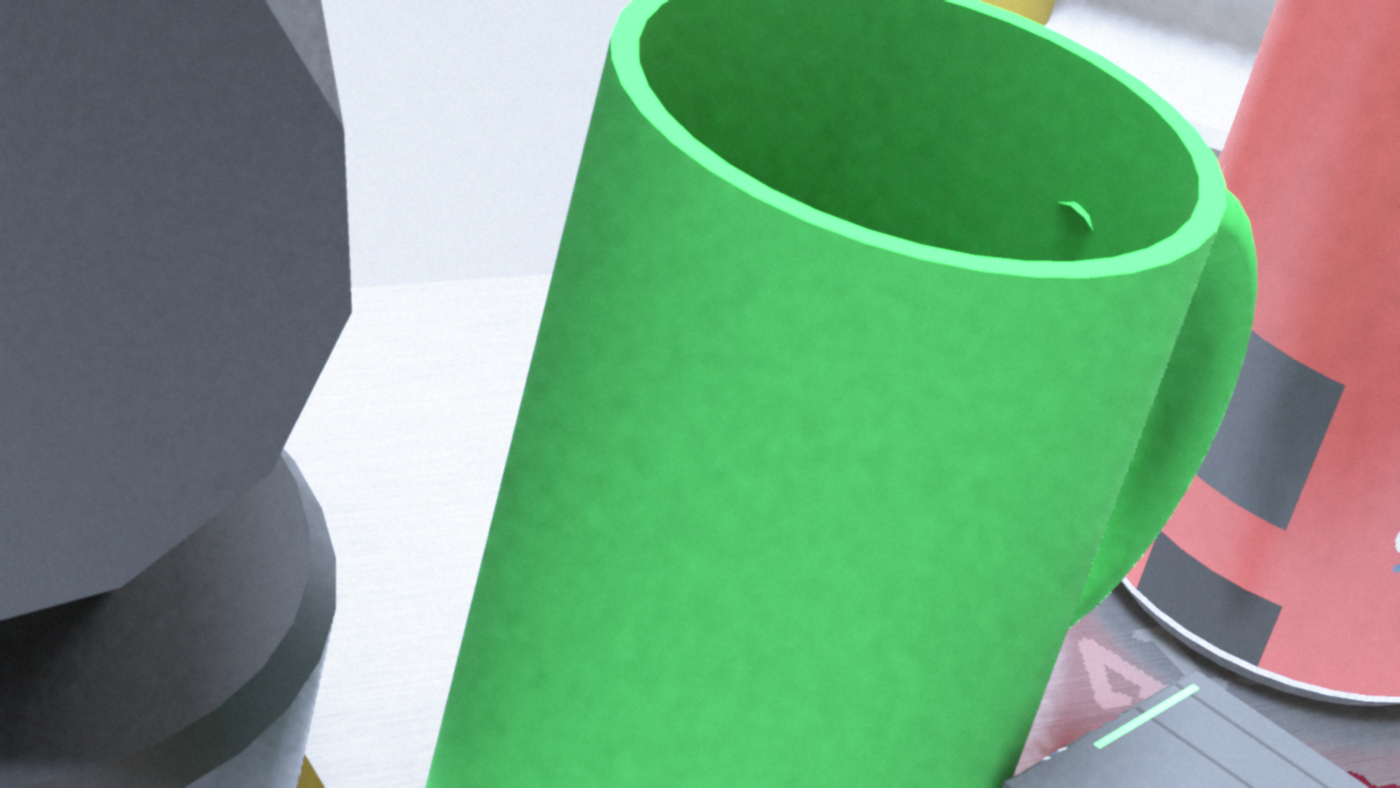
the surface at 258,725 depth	34.4 cm
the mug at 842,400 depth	31.8 cm
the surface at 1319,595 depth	44.3 cm
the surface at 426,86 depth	206.7 cm
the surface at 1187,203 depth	34.4 cm
